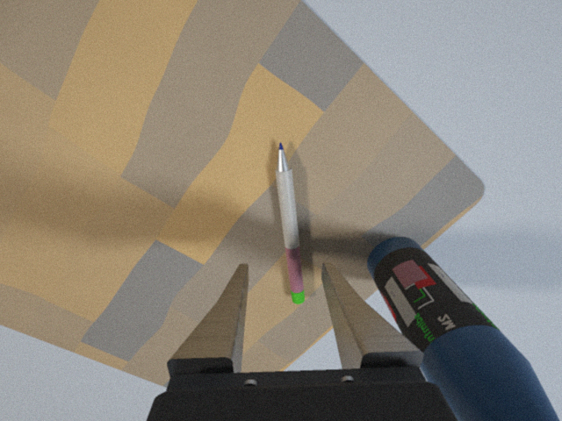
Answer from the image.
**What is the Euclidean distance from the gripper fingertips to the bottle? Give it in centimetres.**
9.3

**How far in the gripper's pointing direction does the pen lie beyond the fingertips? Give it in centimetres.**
2.5

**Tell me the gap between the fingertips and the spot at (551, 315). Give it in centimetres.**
27.0

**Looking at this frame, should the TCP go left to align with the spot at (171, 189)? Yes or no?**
Yes

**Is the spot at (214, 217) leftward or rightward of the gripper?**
left

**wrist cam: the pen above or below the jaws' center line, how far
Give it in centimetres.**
1.9 up

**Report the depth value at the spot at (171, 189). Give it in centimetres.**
17.7

